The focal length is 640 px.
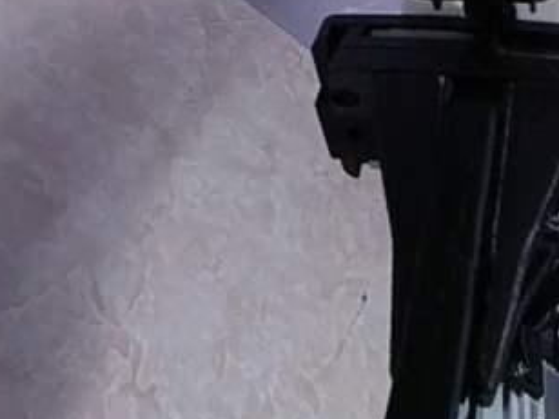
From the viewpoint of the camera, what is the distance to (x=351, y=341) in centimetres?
38.7

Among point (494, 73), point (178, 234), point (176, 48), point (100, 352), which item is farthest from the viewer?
point (176, 48)

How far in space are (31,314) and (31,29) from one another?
7.99 inches

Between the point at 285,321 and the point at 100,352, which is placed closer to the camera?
the point at 100,352

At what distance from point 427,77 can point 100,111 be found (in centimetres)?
26.3

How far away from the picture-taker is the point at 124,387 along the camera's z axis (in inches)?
11.11

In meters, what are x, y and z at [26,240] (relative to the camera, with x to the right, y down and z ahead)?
(-0.124, 0.012, 0.298)

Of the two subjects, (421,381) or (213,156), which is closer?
(421,381)

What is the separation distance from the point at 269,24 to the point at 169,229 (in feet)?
0.928

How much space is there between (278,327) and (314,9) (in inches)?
15.17

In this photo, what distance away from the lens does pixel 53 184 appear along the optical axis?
32.8 centimetres

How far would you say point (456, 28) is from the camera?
0.567 ft

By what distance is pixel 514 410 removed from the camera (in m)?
0.439

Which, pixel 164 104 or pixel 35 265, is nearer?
pixel 35 265

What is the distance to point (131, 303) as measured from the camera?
312 mm

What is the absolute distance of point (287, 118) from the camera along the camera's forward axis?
49.4 cm

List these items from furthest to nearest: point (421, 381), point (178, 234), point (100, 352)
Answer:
1. point (178, 234)
2. point (100, 352)
3. point (421, 381)

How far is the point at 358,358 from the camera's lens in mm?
382

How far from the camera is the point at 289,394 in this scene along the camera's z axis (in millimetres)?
335

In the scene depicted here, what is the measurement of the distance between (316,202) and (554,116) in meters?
0.308

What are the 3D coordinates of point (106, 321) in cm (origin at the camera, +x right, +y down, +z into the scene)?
(-8.4, 5.2, 29.8)

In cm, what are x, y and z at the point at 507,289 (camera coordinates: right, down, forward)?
(5.1, 1.7, 13.7)

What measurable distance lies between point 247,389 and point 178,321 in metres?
0.049
